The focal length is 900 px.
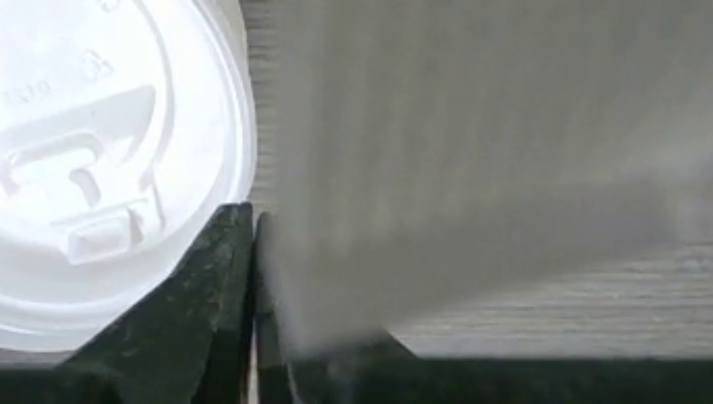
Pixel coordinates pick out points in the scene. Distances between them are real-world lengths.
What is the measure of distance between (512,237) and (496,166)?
0.069 ft

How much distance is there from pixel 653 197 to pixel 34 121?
0.515 feet

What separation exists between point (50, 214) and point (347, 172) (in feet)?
0.262

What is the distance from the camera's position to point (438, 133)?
0.754 feet

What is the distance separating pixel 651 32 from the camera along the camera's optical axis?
0.221 metres

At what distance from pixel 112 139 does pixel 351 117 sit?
0.229 ft

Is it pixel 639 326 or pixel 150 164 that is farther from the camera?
pixel 639 326

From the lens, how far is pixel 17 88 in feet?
0.553

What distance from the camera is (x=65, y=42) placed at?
0.165m

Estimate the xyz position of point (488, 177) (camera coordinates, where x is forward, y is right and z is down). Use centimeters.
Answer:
(23.6, 3.3, -0.7)

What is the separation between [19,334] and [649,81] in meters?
0.160

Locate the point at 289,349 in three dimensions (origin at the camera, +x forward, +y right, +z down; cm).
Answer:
(8.7, -0.7, 1.4)

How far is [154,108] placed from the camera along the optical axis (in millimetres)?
172

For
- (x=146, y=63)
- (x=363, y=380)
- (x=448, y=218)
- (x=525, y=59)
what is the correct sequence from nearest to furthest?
(x=363, y=380) → (x=146, y=63) → (x=525, y=59) → (x=448, y=218)

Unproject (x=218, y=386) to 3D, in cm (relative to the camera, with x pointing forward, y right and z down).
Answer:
(7.8, -1.2, 1.6)

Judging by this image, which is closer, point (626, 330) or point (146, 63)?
point (146, 63)

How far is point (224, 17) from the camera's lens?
0.560 feet

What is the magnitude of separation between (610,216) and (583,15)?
0.184ft

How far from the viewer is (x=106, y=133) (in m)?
0.174

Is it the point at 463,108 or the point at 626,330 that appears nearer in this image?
the point at 463,108

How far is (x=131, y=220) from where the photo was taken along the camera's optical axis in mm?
183

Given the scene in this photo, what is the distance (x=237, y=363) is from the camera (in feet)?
0.286

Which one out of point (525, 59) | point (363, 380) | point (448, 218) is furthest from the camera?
point (448, 218)
